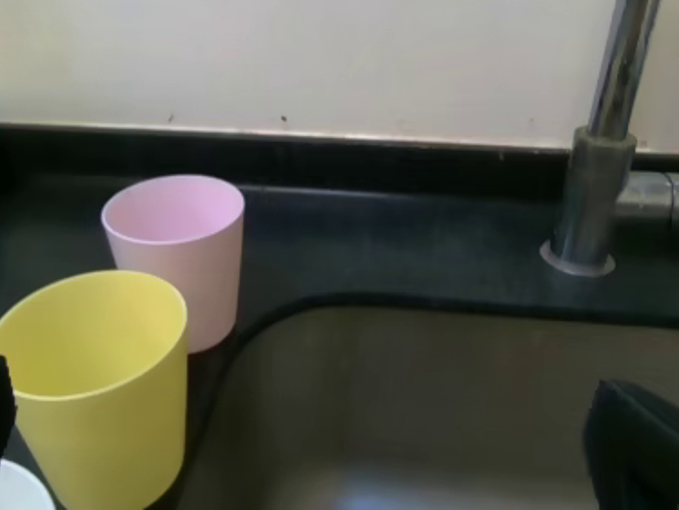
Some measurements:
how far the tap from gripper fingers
Approximately 0.345 m.
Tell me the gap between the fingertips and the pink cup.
Approximately 0.269 m.
